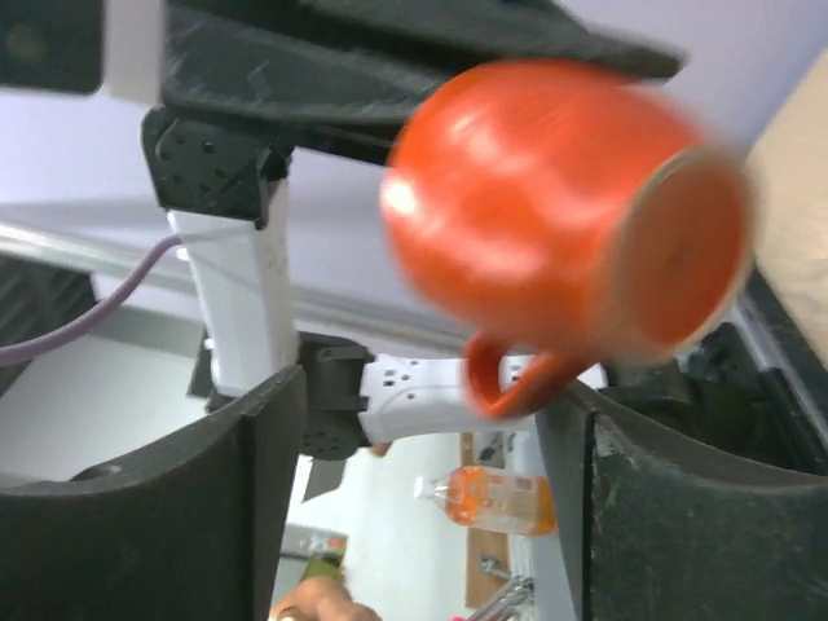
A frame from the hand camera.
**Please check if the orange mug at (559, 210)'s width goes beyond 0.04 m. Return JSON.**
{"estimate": true}

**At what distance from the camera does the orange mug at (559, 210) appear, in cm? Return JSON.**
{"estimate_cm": 8.2}

